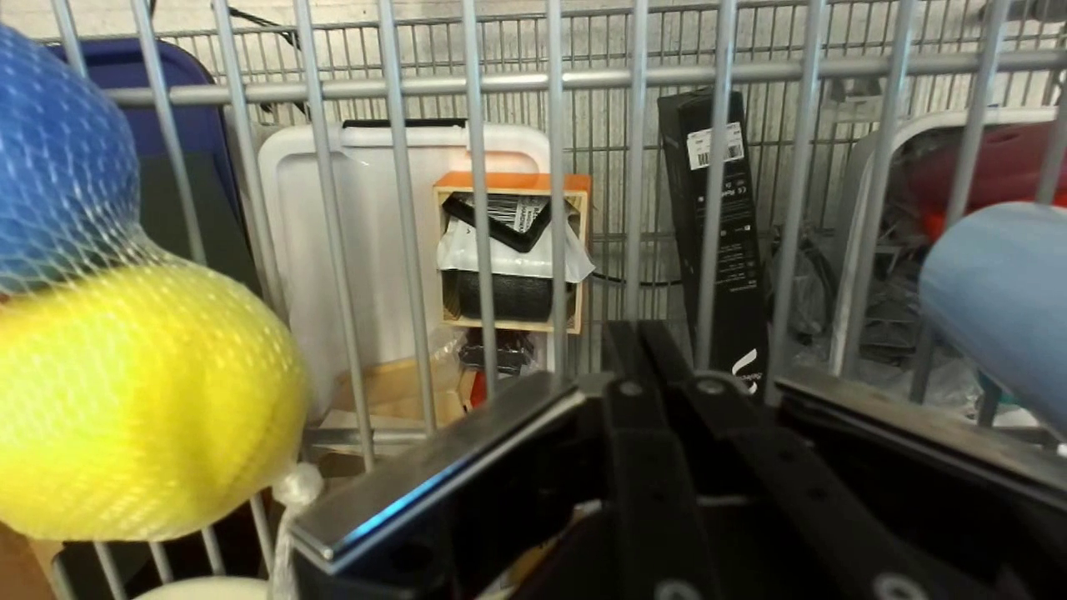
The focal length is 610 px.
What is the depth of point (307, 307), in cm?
64.3
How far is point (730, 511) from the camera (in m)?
0.095
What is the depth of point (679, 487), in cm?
9.0
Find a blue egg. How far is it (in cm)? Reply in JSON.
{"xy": [68, 152], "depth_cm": 12.5}
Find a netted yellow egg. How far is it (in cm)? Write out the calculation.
Location: (153, 377)
Opposite edges: (154, 259), (154, 539)
Size in the image = 539 − 259 = 280 px
Physical size ≈ 6.3 cm
Depth = focal length × physical size ÷ size in the image = 610 × 6.3 ÷ 280 = 13.7 cm
